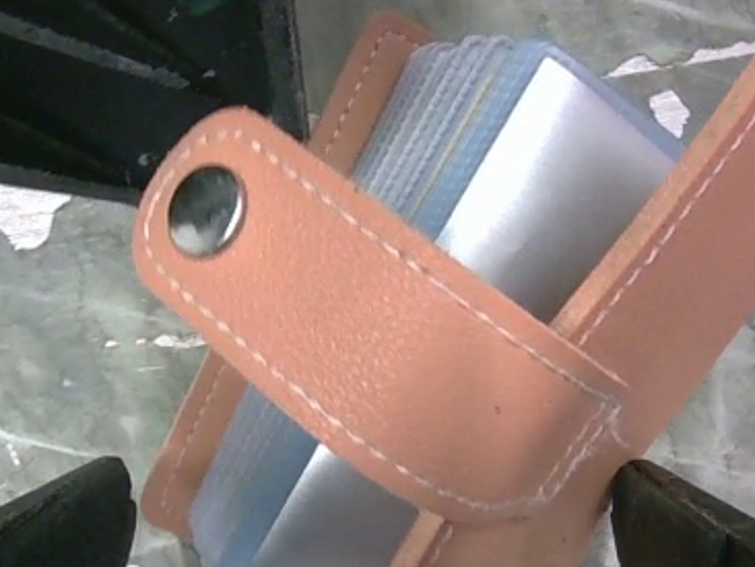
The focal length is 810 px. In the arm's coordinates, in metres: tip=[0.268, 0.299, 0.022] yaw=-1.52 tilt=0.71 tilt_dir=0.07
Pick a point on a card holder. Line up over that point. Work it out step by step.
Card holder: at (494, 417)
Going straight down, the gripper lands at: (384, 467)
Offset right in the picture ≈ 0.015 m
Offset up in the picture ≈ 0.021 m
Picture right, in the arm's axes = (cos(yaw), sin(yaw)) = (cos(-1.52), sin(-1.52)) = (0.051, -0.999)
Picture up, in the arm's axes = (-sin(yaw), cos(yaw)) = (0.999, 0.051)
Move = offset right × picture right + offset up × picture up = 0.015 × (0.051, -0.999) + 0.021 × (0.999, 0.051) = (0.022, -0.014) m
New position = tip + move = (0.268, 0.299) + (0.022, -0.014) = (0.290, 0.285) m
Distance to move = √(0.022² + (-0.014)²) = 0.026 m
Lined up before moving (within 0.02 m)? 0.026 ≥ 0.02, so no
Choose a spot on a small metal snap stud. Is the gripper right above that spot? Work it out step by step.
Small metal snap stud: at (205, 217)
Going straight down, the gripper lands at: (384, 467)
Offset right in the picture ≈ -0.016 m
Offset up in the picture ≈ 0.043 m
Picture right, in the arm's axes = (cos(yaw), sin(yaw)) = (cos(-1.52), sin(-1.52)) = (0.051, -0.999)
Picture up, in the arm's axes = (-sin(yaw), cos(yaw)) = (0.999, 0.051)
Move = offset right × picture right + offset up × picture up = -0.016 × (0.051, -0.999) + 0.043 × (0.999, 0.051) = (0.042, 0.018) m
New position = tip + move = (0.268, 0.299) + (0.042, 0.018) = (0.310, 0.317) m
Distance to move = √(0.042² + 0.018²) = 0.046 m
Lined up (within 0.02 m)? 0.046 ≥ 0.02, so no
